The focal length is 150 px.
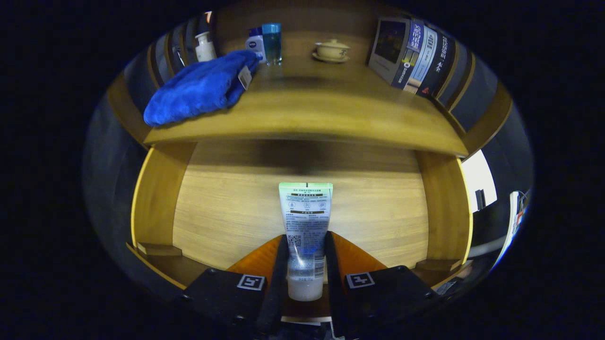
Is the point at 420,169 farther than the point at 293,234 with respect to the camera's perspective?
Yes

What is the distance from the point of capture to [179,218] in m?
0.209

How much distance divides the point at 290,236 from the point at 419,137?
8.27 inches

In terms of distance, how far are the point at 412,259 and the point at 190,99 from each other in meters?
0.442

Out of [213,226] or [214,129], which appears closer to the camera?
[214,129]

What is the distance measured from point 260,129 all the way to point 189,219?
225 mm

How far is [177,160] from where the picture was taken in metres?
0.234

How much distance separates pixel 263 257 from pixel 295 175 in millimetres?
177

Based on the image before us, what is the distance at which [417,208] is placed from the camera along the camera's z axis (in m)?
0.231

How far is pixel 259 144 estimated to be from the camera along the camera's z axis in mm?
288

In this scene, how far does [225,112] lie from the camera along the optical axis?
0.171 meters

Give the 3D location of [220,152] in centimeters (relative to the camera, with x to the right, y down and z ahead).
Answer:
(-17.6, -5.6, 28.1)

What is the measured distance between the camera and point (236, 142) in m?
0.292

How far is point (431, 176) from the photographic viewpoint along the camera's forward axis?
23.2cm

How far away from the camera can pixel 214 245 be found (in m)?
0.195

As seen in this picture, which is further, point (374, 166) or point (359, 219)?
point (374, 166)

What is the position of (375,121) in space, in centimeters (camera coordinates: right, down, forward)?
(8.7, -7.9, 17.1)

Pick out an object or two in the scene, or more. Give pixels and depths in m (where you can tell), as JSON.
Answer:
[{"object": "folded blue towel", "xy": [201, 87], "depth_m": 0.128}, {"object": "open drawer", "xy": [227, 212], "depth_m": 0.222}, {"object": "saucer", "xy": [330, 60]}, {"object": "blue translucent cup", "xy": [272, 42]}, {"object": "white pump bottle", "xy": [204, 46]}, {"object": "wooden countertop", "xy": [326, 113], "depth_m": 0.172}]
